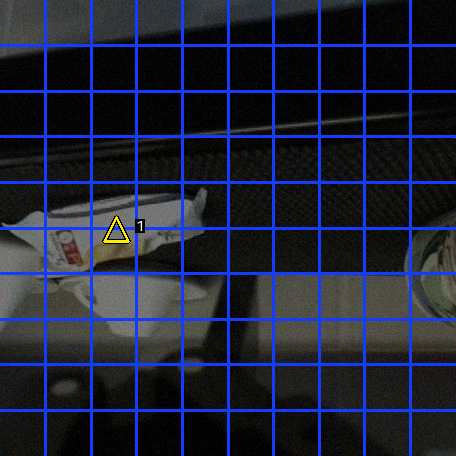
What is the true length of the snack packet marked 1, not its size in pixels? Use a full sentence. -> The object referred to as the snack packet marked 1 is roughly 0.087 m long.
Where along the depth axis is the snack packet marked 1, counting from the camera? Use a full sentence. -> Measured from the camera, the snack packet marked 1 is 0.352 m away.
